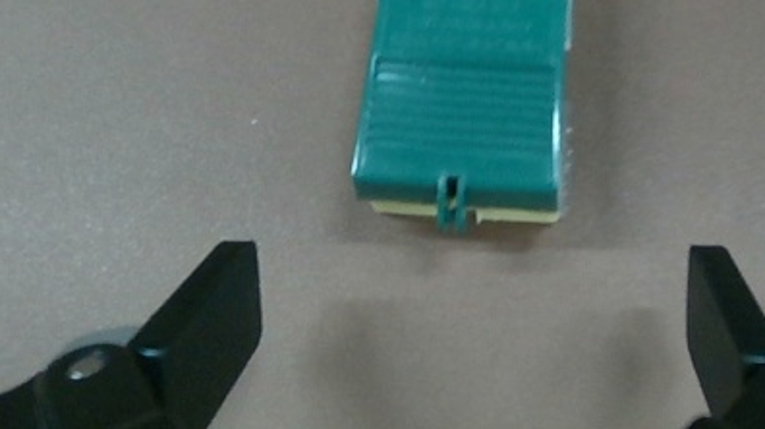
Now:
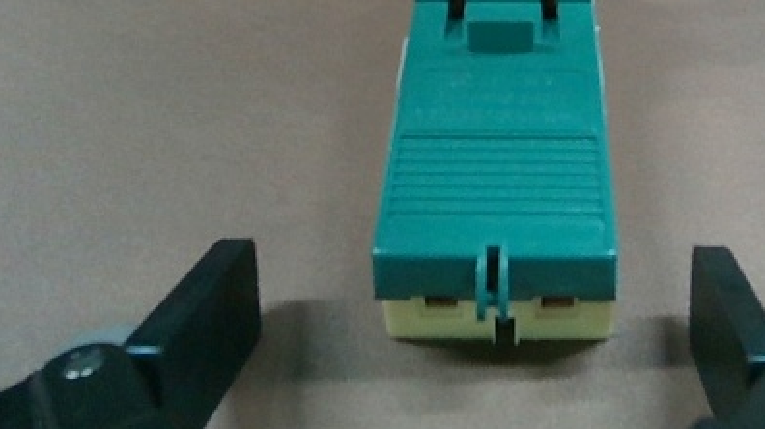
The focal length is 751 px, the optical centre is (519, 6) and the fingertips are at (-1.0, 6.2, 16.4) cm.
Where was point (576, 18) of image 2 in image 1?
out of view
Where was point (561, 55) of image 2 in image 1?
out of view
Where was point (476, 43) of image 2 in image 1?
out of view
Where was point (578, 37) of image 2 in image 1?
out of view
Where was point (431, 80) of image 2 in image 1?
[407, 0]
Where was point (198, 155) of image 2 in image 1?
[202, 31]
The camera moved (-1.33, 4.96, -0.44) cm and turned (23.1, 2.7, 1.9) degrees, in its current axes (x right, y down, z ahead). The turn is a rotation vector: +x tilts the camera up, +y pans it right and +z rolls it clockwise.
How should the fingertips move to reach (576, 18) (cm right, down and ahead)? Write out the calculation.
Same point in image 1: out of view, so can't triangulate
Estimated depth ≈ 17.3 cm
Right of the camera = (x - centre x) · depth / focal length = (576 - 519) · 17.3 / 751 = 1.3 cm
Down from the camera = (y - centre y) · depth / focal length = (18 - 6) · 17.3 / 751 = 0.3 cm
Offset = (right, down, depth) - fingertips = (1.3, 0.3, 17.3) - (-1.0, 6.2, 16.4) = (2.3, -5.9, 0.9) cm
Is that point where the fingertips would close? no
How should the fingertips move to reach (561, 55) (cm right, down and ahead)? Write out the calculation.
Same point in image 1: out of view, so can't triangulate
Estimated depth ≈ 16.4 cm
Right of the camera = (x - centre x) · depth / focal length = (561 - 519) · 16.4 / 751 = 0.9 cm
Down from the camera = (y - centre y) · depth / focal length = (55 - 6) · 16.4 / 751 = 1.1 cm
Offset = (right, down, depth) - fingertips = (0.9, 1.1, 16.4) - (-1.0, 6.2, 16.4) = (1.9, -5.1, 0.0) cm
Is that point where the fingertips would close? no
